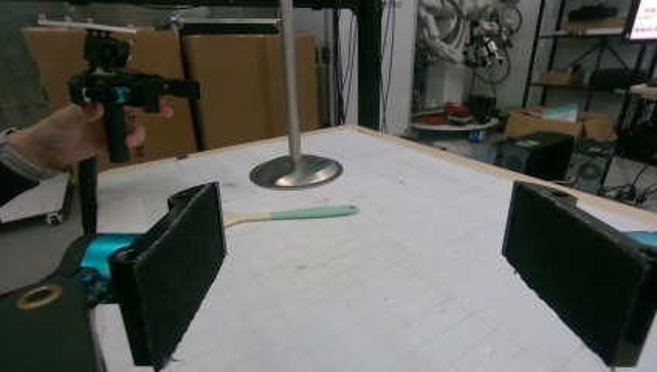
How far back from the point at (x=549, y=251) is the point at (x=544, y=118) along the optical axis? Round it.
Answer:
2.3 m
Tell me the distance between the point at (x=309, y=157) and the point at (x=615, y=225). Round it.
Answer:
0.4 m
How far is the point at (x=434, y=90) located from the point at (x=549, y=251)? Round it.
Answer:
3.5 m
